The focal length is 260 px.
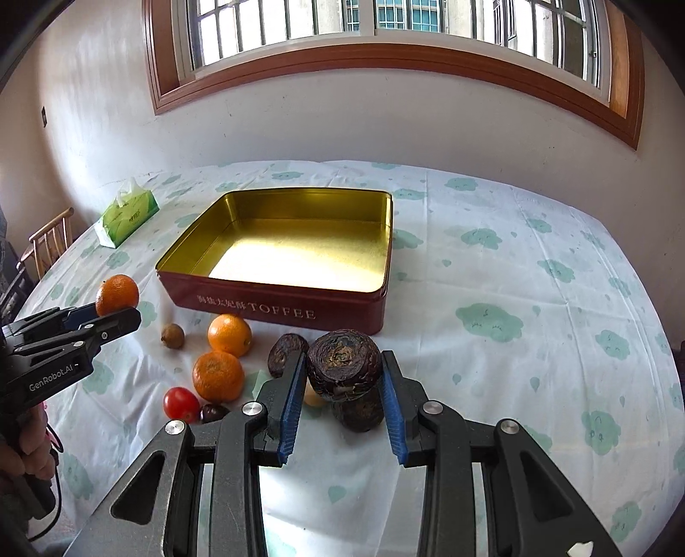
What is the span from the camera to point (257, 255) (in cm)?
31.2

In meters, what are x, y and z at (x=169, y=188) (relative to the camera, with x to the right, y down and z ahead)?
(-0.448, -0.269, 0.544)

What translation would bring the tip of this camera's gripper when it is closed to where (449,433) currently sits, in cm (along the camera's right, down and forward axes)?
(3.0, 0.5, -6.6)

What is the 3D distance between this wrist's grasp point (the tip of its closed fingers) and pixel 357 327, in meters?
0.090

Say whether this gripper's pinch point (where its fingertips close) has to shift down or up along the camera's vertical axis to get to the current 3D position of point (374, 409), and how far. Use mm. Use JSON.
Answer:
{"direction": "down", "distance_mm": 41}

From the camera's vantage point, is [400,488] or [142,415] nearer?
[400,488]

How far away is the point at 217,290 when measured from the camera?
0.219 m

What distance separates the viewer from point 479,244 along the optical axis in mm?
310

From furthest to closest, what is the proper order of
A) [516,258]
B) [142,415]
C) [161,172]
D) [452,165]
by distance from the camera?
[161,172] > [452,165] > [516,258] > [142,415]

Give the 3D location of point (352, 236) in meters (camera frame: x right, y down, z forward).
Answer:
(0.015, -0.069, 0.327)

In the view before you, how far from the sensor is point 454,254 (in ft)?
0.971

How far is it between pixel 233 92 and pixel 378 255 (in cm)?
70.4

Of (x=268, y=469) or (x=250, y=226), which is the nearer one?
(x=268, y=469)

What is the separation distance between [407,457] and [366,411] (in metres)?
0.100

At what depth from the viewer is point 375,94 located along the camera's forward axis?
49.8cm

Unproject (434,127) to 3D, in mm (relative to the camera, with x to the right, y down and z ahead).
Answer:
(221, -391, 512)

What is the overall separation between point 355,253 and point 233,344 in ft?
0.567

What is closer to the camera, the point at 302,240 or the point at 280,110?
the point at 302,240

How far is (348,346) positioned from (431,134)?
2.018ft

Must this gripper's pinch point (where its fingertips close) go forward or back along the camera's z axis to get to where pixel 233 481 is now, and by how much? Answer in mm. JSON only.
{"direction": "back", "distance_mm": 82}

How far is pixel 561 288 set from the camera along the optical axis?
24.7 cm

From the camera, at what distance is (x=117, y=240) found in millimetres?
363

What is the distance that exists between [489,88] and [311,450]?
0.714m

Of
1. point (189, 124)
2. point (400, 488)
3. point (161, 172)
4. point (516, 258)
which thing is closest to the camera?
point (400, 488)

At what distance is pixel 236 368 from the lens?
182 millimetres

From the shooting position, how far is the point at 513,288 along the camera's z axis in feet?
0.826
